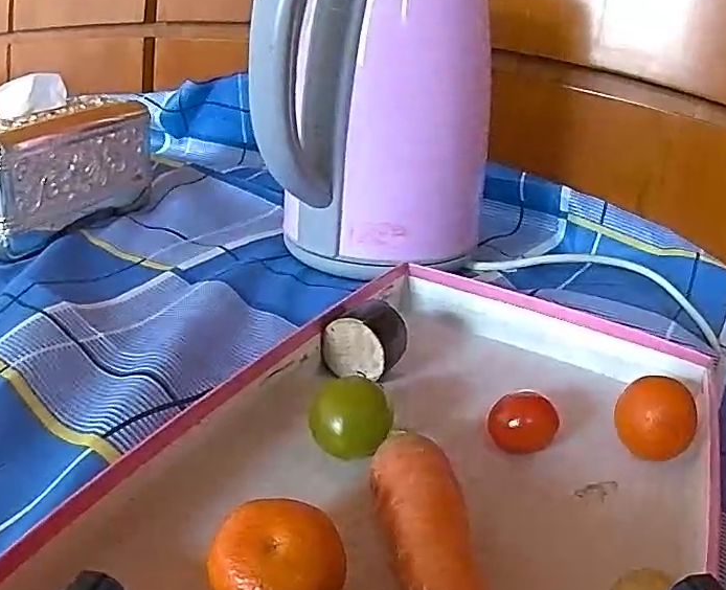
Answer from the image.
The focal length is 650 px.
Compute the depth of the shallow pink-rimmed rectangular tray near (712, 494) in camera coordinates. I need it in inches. Roughly 8.0 in from the viewpoint.
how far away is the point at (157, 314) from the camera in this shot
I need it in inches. Roughly 14.5 in.
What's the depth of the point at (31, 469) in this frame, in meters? That's 0.228 m.
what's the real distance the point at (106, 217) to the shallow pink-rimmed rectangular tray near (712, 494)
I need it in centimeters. Approximately 49.5 cm.
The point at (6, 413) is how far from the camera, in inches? Roughly 10.0 in from the viewpoint.
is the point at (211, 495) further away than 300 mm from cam no
